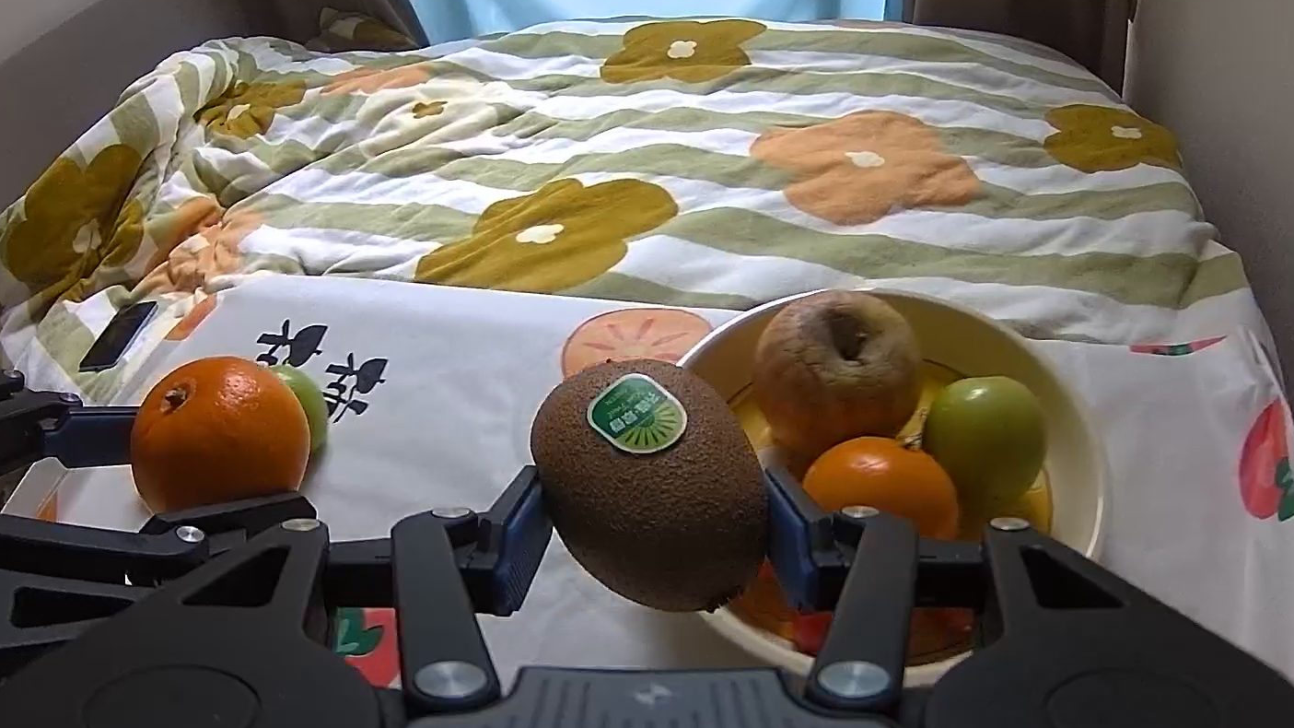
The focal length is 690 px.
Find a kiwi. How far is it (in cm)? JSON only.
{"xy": [668, 526], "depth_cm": 11.7}
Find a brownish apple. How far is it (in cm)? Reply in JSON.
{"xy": [836, 364], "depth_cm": 26.0}
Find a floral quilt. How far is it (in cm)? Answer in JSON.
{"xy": [704, 165], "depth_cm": 84.6}
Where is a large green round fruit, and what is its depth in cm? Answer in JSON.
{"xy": [985, 427], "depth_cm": 24.2}
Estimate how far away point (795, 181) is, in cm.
79.9
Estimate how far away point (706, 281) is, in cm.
67.5
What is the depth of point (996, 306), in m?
0.603
